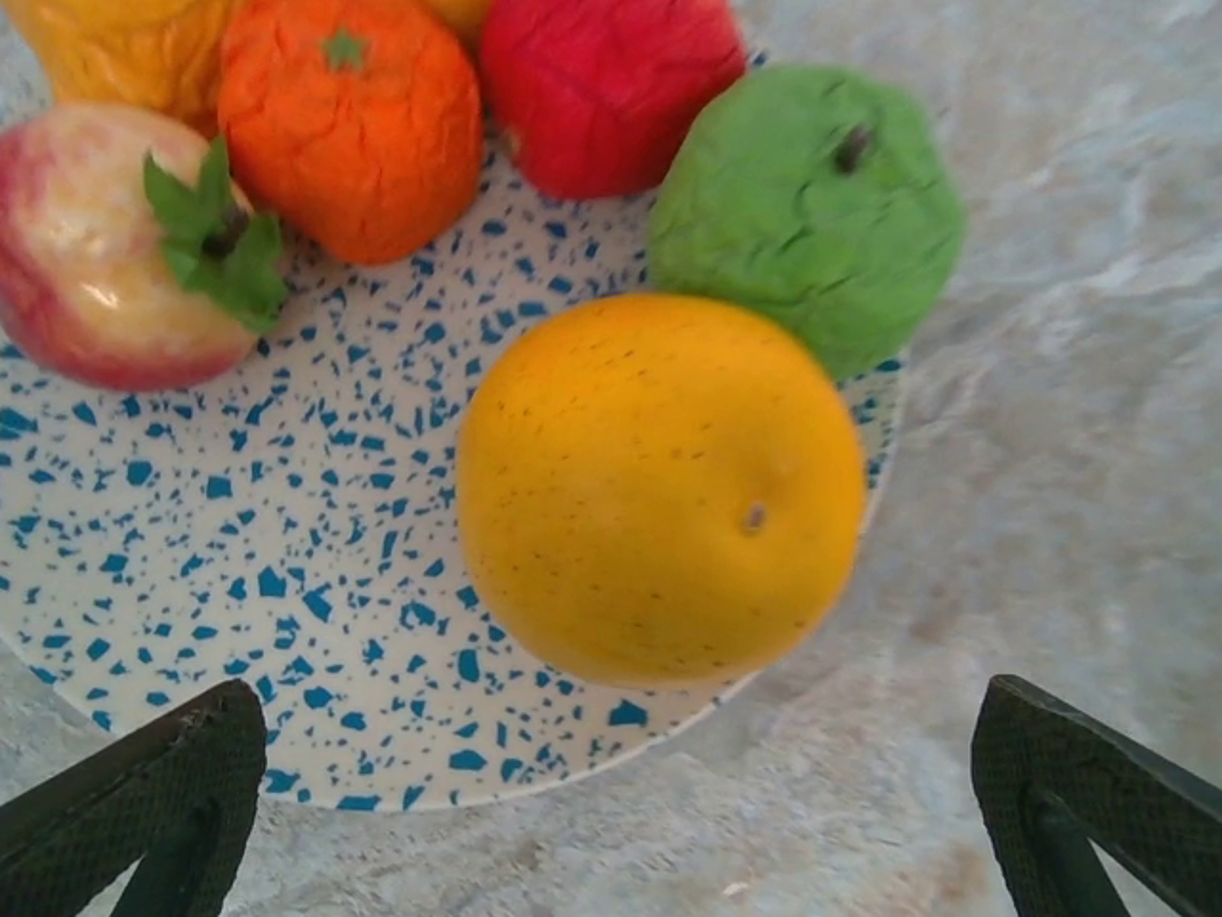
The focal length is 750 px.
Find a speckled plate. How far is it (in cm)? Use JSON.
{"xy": [287, 633], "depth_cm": 17.6}
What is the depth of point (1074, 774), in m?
0.075
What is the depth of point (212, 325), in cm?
15.9
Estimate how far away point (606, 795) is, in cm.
17.7
